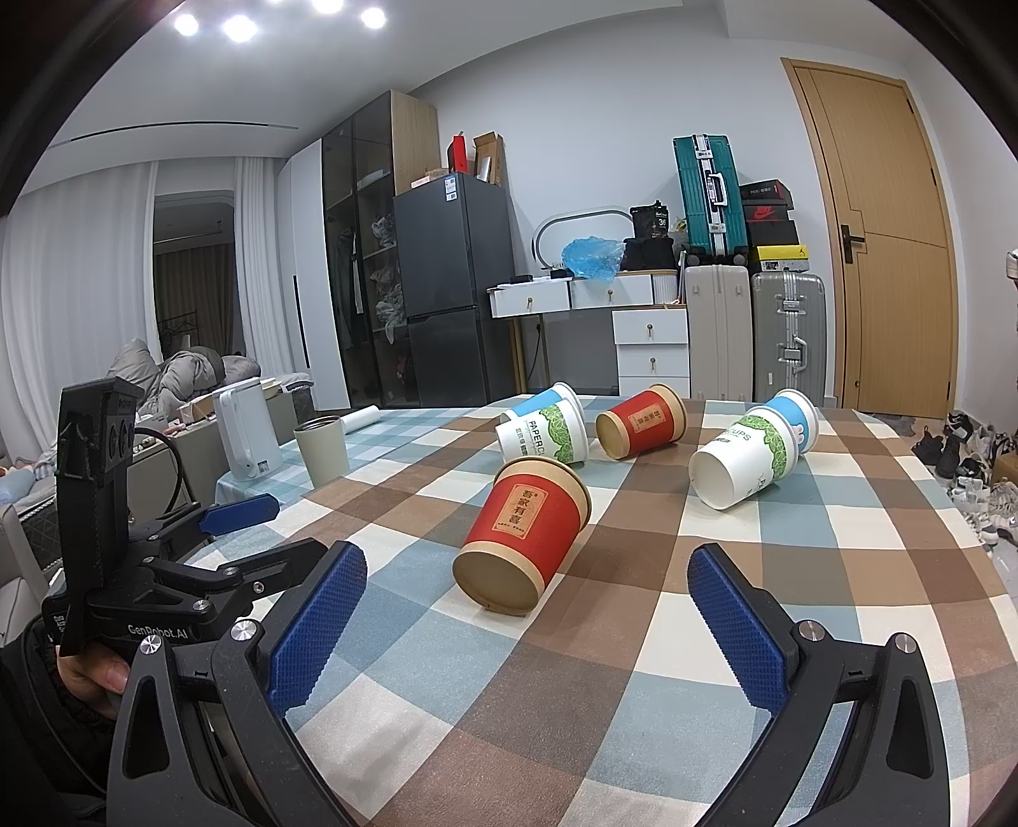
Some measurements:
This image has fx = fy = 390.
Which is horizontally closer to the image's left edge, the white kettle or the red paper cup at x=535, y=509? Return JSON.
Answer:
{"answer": "the white kettle"}
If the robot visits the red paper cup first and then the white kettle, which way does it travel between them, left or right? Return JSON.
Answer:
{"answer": "left"}
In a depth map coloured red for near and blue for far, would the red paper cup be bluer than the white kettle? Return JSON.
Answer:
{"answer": "no"}
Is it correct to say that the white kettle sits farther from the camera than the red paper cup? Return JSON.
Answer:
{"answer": "yes"}
